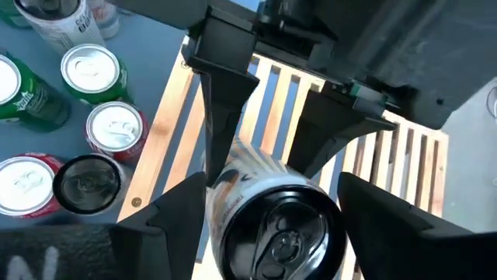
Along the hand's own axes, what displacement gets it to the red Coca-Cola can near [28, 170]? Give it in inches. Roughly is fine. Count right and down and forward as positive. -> -9, 2, 4
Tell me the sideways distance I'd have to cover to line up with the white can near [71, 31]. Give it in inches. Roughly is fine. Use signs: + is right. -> -8
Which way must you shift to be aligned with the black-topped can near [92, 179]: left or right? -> left
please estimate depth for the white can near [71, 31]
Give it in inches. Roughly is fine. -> 10
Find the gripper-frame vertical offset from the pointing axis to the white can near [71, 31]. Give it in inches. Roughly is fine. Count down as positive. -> -3
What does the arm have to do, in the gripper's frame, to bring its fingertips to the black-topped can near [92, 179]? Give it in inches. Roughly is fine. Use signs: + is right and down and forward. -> -6, 2, 4
